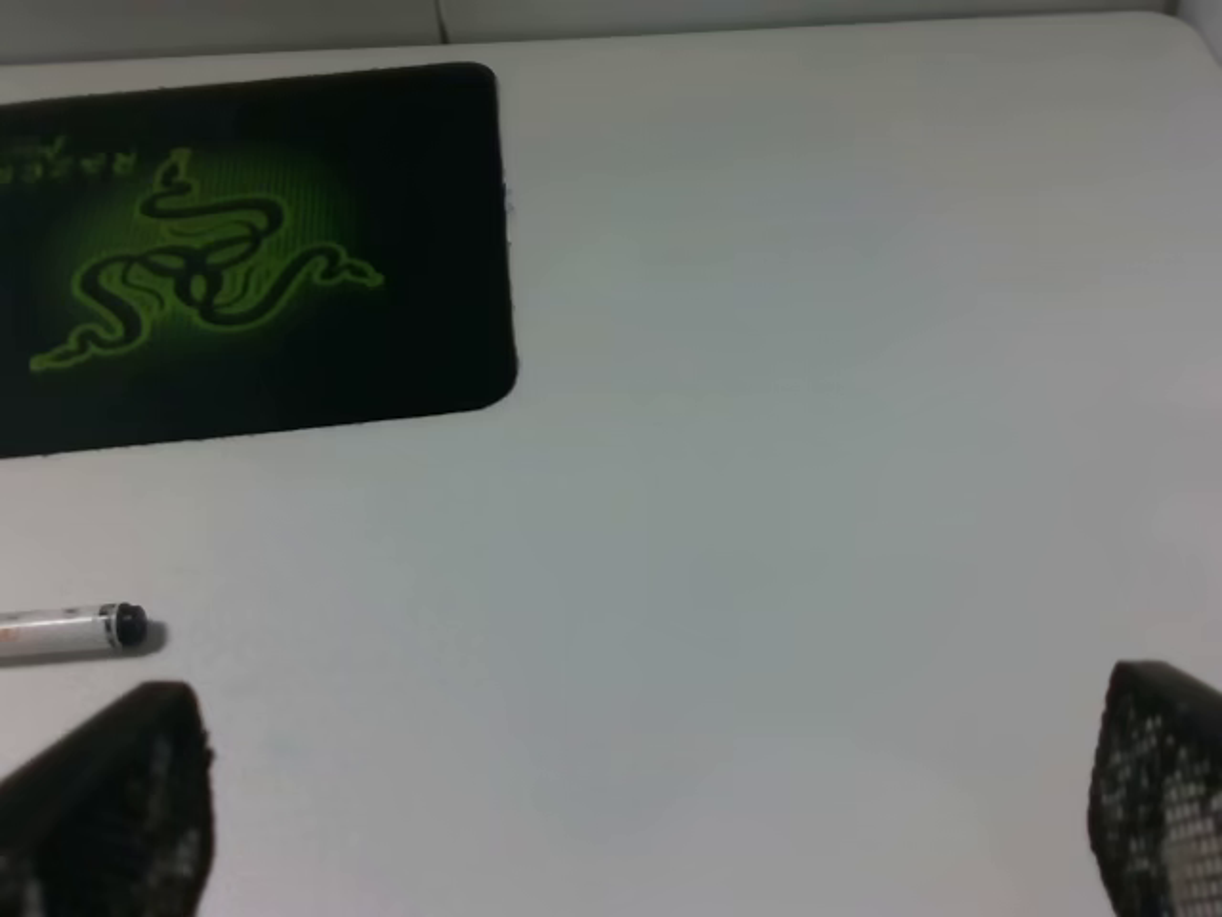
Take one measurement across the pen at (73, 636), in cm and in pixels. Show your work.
Actual size ≈ 1.7 cm
Opposite edges: (71, 609), (75, 656)
Size in the image = √((75 − 71)² + (656 − 609)²) = 47 px
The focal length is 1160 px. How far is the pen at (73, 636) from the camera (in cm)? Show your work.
Depth = focal length × actual size ÷ size in the image = 1160 × 1.7 ÷ 47 = 42.0 cm
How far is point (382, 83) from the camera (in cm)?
62.7
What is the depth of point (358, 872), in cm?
36.9
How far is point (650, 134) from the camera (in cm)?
59.3
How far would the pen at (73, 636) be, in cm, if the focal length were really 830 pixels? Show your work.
Depth = focal length × actual size ÷ size in the image = 830 × 1.7 ÷ 47 = 30.0 cm
